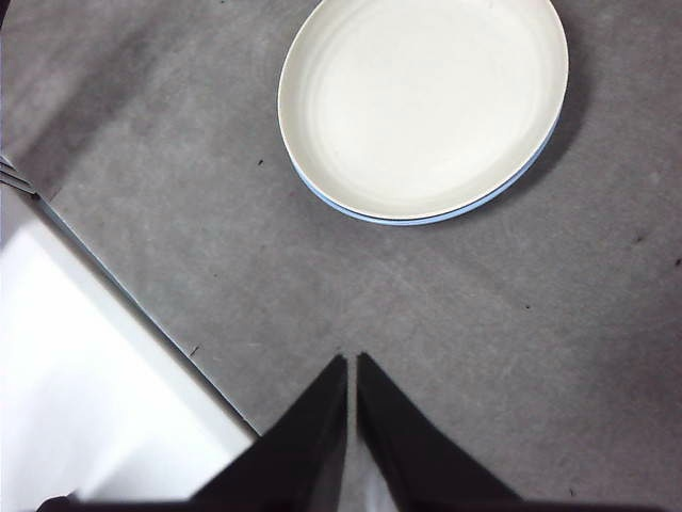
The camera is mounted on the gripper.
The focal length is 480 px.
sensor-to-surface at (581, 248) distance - 30.3 centimetres
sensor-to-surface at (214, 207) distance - 39.4 centimetres
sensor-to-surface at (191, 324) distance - 37.1 centimetres
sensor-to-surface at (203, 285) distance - 37.7 centimetres
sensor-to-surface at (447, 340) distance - 31.3 centimetres
